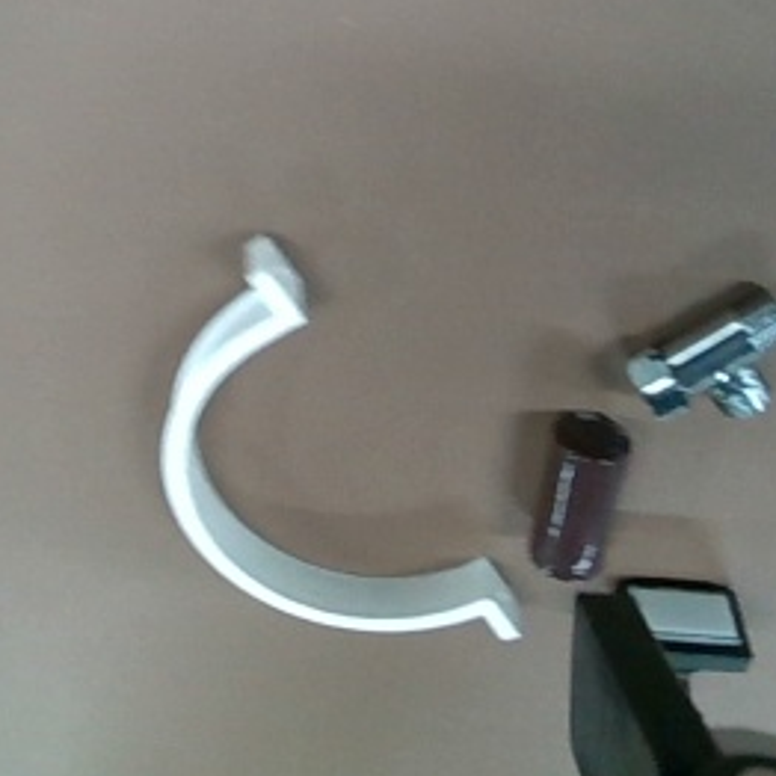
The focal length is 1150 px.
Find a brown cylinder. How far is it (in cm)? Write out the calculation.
Pixel: (587, 445)
Edge pixels: (562, 579), (597, 411)
Apparent size = sqrt((597 - 562)^2 + (579 - 411)^2) = 172 px
Physical size: about 6.8 cm
Depth = focal length * physical size / apparent size = 1150 * 6.8 / 172 = 45.5 cm
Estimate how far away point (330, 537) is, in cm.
47.1
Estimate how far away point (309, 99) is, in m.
0.383
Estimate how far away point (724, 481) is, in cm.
45.1
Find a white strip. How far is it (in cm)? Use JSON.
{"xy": [312, 593], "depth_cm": 46.7}
